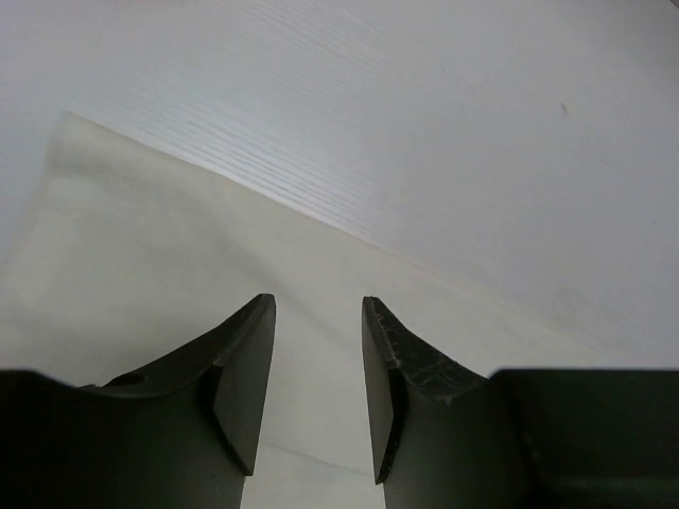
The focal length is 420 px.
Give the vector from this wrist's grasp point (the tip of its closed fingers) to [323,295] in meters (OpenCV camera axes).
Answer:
(0.000, 0.007, 0.123)

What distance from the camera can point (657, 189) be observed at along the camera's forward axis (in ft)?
1.268

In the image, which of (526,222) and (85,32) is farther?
(526,222)

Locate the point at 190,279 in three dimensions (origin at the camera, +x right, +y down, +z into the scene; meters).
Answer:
(-0.083, 0.012, 0.244)

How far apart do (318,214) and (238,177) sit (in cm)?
5.6

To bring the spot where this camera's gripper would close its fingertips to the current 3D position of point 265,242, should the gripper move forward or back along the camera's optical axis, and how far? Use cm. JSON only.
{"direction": "forward", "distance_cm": 11.0}

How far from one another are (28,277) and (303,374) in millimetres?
164

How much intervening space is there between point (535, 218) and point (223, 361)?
315 millimetres

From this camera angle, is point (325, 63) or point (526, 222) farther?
point (526, 222)

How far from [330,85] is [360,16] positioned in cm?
5.5

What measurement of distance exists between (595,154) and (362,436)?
307 millimetres

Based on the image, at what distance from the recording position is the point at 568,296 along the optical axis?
0.347 metres

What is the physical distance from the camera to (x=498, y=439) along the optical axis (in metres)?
0.034

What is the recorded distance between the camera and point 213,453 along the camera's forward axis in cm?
7.8

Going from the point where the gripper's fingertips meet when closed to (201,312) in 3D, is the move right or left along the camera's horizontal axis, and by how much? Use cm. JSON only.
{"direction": "left", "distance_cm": 7.2}

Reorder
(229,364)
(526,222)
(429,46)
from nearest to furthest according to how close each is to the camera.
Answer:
(229,364)
(429,46)
(526,222)

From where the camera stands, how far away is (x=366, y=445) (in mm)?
283

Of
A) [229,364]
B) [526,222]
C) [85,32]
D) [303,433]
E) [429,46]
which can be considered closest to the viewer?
[229,364]

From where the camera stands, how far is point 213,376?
79 millimetres

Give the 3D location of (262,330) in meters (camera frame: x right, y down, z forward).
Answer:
(-0.021, 0.022, 0.126)

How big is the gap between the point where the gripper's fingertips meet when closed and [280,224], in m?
0.122

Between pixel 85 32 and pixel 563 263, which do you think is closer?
pixel 85 32

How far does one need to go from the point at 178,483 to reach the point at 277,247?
20.0 cm

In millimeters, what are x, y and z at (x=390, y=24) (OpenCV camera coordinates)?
(42, -163, 289)

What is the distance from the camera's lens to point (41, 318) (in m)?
0.218

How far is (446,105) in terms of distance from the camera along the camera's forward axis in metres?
0.304

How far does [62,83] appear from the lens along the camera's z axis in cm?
22.1
